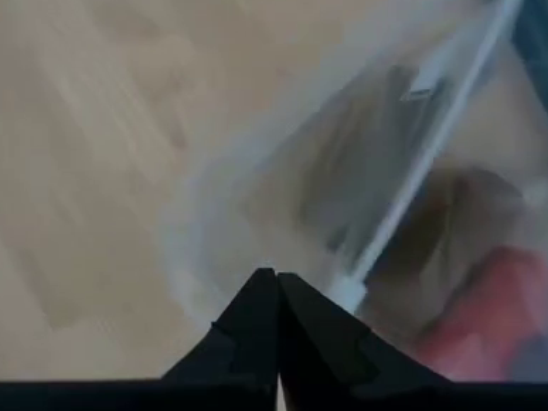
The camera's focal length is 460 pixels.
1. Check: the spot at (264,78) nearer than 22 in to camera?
Yep
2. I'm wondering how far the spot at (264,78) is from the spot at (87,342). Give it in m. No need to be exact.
0.20 m
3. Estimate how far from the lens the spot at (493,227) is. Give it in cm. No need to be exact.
30 cm
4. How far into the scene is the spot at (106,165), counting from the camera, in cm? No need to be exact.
28 cm
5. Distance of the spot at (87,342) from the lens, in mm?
288 mm
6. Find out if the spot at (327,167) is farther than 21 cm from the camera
Yep
